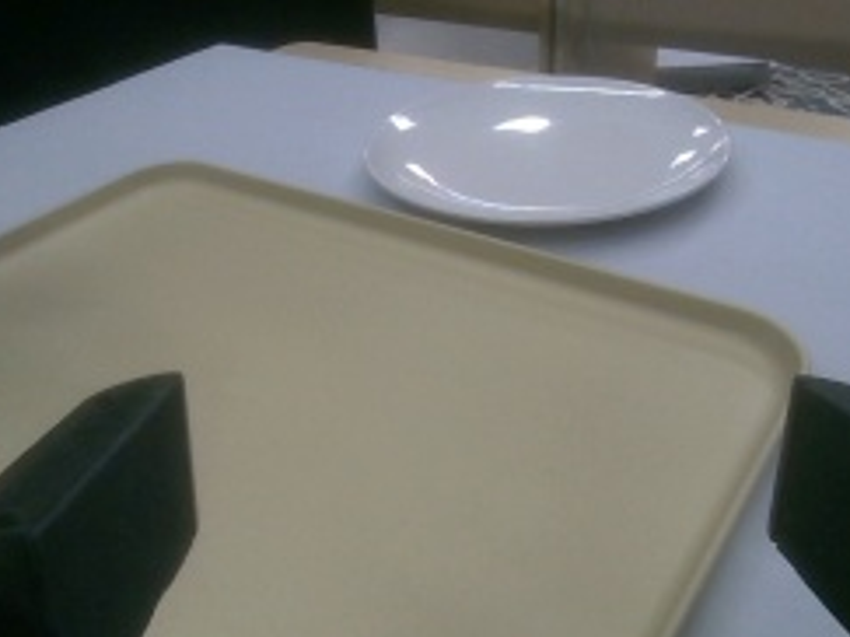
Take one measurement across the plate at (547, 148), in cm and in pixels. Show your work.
Real span ≈ 20.5 cm
Edges: (365, 152), (729, 152)
Span in the image = 729 - 365 = 364 px
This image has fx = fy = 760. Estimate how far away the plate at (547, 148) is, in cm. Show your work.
Depth = focal length × real span / span in the image = 760 × 20.5 / 364 = 42.8 cm
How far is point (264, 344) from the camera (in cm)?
33.0
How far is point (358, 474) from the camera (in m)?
0.269
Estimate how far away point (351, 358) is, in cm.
31.9
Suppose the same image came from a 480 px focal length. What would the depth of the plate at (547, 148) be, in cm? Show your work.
Depth = focal length × real span / span in the image = 480 × 20.5 / 364 = 27.0 cm
